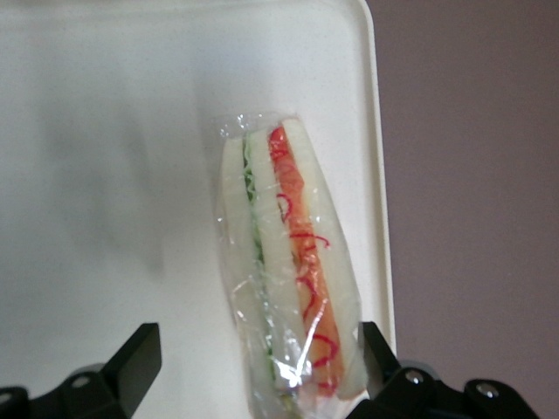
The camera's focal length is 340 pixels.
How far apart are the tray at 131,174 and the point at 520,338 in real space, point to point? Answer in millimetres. around 280 mm
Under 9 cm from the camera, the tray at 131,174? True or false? false
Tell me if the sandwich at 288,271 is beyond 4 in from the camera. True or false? true
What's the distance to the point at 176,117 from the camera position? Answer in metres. around 0.20 m
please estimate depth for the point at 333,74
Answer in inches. around 8 in
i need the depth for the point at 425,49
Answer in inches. around 8 in
